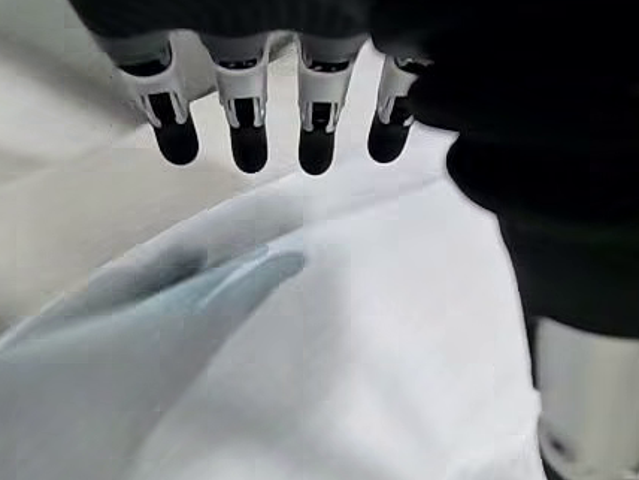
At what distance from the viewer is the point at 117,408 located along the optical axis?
168 millimetres

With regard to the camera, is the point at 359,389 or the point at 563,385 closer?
the point at 563,385

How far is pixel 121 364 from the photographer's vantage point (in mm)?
172

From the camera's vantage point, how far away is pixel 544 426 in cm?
9.0

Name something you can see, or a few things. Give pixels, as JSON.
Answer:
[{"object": "white cloth", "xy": [318, 440]}]

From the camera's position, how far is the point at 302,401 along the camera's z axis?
0.188 metres

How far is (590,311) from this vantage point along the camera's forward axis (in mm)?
67

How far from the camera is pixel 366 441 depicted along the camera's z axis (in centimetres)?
19.4

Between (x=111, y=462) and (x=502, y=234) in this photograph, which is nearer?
(x=502, y=234)

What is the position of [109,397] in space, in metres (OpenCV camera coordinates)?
(-0.078, 0.058, 0.168)

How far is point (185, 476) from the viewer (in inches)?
6.64

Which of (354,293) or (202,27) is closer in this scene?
(202,27)

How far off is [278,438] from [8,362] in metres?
0.104

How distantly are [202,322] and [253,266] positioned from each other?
3.0 centimetres

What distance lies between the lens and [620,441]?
80 millimetres

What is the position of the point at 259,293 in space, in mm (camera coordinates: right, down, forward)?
(-25, 22, 192)

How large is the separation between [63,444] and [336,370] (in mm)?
106

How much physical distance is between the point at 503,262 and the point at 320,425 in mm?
128
